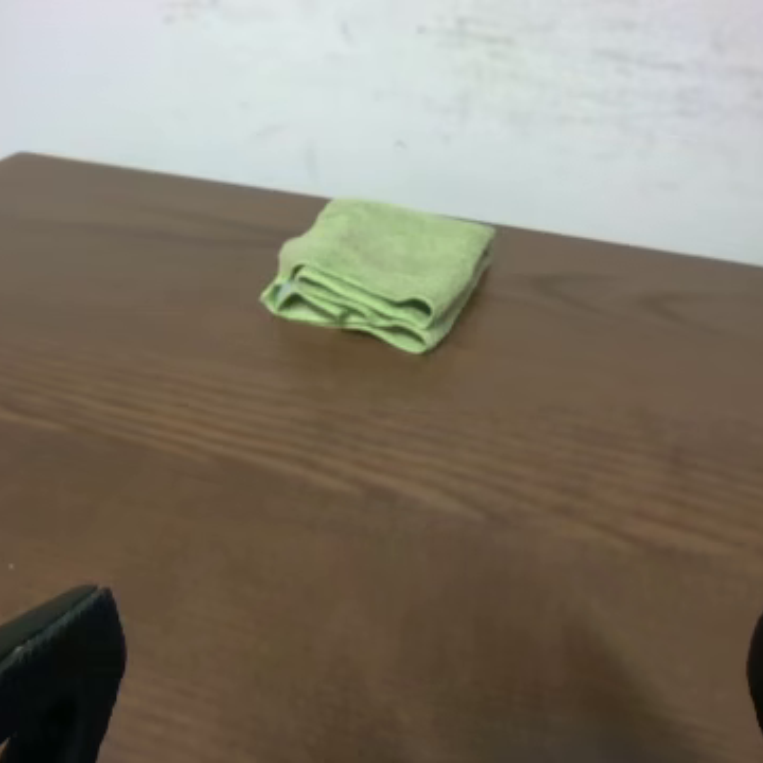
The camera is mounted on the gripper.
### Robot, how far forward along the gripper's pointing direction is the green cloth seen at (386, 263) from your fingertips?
38.7 cm

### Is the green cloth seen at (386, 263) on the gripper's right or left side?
left

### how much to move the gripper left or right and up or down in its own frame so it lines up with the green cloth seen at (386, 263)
3.1 cm to the left / 6.2 cm down

